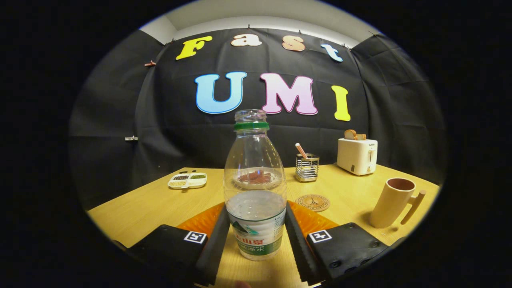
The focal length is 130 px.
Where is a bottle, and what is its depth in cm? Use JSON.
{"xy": [255, 179], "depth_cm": 10.1}
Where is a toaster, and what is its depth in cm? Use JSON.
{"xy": [356, 160], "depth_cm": 44.8}
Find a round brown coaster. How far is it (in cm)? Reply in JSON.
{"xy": [315, 202], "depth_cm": 26.5}
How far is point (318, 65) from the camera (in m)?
0.71
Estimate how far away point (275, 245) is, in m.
0.11
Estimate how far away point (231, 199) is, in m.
0.10
